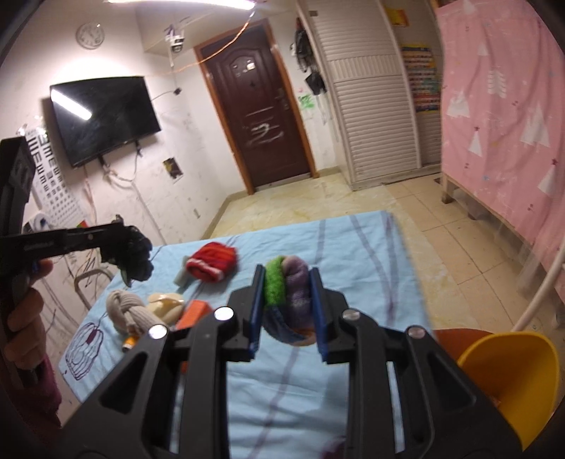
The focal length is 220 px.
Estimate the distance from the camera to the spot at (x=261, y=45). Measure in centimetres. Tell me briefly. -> The depth is 183 centimetres.
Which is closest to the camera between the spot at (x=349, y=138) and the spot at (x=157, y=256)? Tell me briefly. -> The spot at (x=157, y=256) sits closer.
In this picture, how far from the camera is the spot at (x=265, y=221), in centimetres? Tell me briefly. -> Close to 204 centimetres.
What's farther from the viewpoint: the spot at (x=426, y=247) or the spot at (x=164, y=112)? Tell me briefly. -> The spot at (x=164, y=112), I'd say.
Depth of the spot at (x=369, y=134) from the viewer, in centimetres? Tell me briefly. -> Around 172 centimetres.
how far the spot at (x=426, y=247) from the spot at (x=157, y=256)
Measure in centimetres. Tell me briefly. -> Estimated: 136 centimetres.
